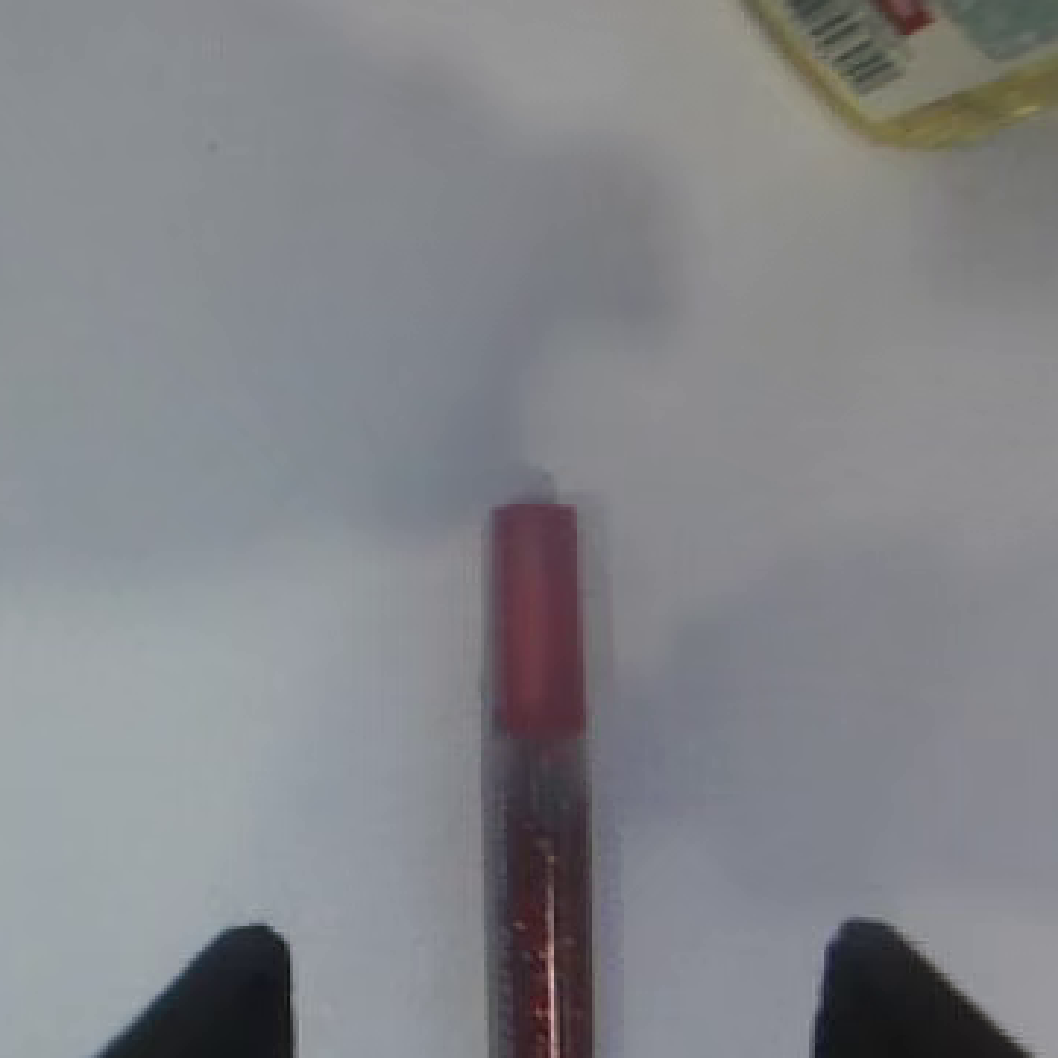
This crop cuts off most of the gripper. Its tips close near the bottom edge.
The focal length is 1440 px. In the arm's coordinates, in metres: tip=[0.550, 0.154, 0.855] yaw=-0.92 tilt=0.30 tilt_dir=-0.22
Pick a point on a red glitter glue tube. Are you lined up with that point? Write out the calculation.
Red glitter glue tube: at (537, 927)
Spot straight below the gripper: (402, 755)
Offset right in the image ≈ 0.017 m
Offset up in the image ≈ -0.023 m
Image right, in the arm's axes = (cos(yaw), sin(yaw)) = (cos(-0.92), sin(-0.92)) = (0.606, -0.796)
Image up, in the arm's axes = (-sin(yaw), cos(yaw)) = (0.796, 0.606)
Move = offset right * image right + offset up * image up = 0.017 * (0.606, -0.796) + (-0.023) * (0.796, 0.606) = (-0.008, -0.027) m
Target = tip + move = (0.550, 0.154) + (-0.008, -0.027) = (0.542, 0.127) m
Distance to move = sqrt((-0.008)^2 + (-0.027)^2) = 0.028 m
Lined up (within 0.02 m)? 0.028 >= 0.02, so no
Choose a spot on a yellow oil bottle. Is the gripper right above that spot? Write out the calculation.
Yellow oil bottle: at (1000, 33)
Spot straight below the gripper: (402, 755)
Offset right in the image ≈ 0.070 m
Offset up in the image ≈ 0.095 m
Image right, in the arm's axes = (cos(yaw), sin(yaw)) = (cos(-0.92), sin(-0.92)) = (0.606, -0.796)
Image up, in the arm's axes = (-sin(yaw), cos(yaw)) = (0.796, 0.606)
Move = offset right * image right + offset up * image up = 0.070 * (0.606, -0.796) + 0.095 * (0.796, 0.606) = (0.118, 0.002) m
Target = tip + move = (0.550, 0.154) + (0.118, 0.002) = (0.668, 0.156) m
Distance to move = sqrt(0.118^2 + 0.002^2) = 0.118 m
Lined up (within 0.02 m)? 0.118 >= 0.02, so no
